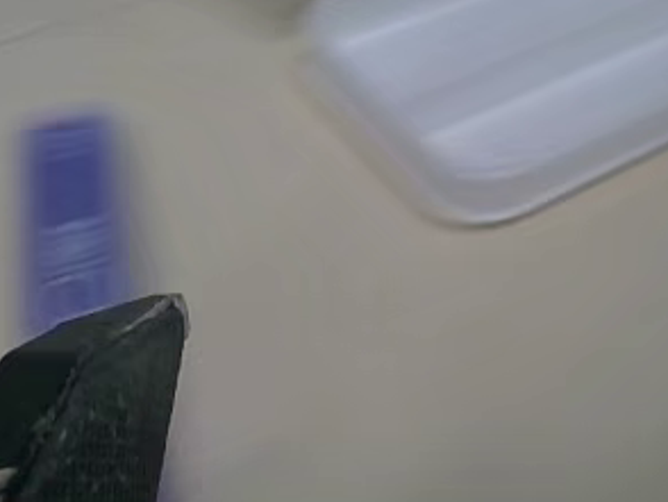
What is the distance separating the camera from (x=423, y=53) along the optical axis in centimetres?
27.3

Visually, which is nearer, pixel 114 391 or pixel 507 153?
pixel 114 391

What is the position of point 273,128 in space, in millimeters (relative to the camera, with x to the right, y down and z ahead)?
(-17, -35, 261)

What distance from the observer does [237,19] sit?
0.290 m

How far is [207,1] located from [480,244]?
12.9cm

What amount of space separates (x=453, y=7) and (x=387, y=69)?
3.6cm

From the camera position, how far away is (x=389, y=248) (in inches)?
9.23

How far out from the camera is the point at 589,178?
24.7cm

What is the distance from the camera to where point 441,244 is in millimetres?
235

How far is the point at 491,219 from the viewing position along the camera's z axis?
23.9 cm

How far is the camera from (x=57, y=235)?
215mm

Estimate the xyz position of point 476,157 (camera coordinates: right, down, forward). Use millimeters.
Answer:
(39, -26, 243)

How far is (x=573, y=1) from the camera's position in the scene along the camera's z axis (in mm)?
289

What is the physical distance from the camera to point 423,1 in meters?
0.285

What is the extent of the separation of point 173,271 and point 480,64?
0.112 metres

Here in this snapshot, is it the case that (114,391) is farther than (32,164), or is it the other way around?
(32,164)

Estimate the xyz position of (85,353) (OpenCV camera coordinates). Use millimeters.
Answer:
(-21, 9, 79)

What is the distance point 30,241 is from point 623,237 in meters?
0.148
